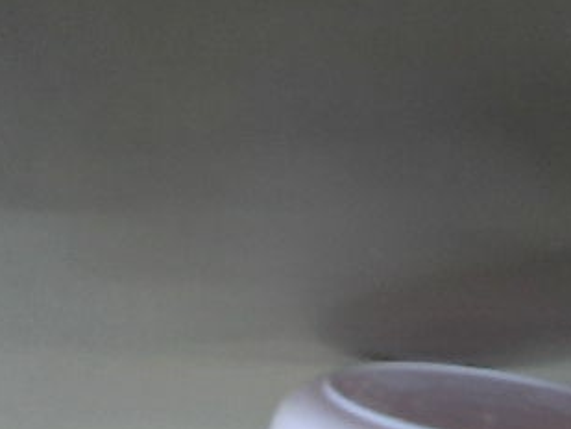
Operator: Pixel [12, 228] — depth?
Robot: Approx. 7.8 cm.
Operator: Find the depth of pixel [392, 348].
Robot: Approx. 12.7 cm.
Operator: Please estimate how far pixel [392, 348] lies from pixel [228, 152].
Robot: Approx. 7.2 cm.
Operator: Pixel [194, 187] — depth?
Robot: Approx. 6.8 cm.
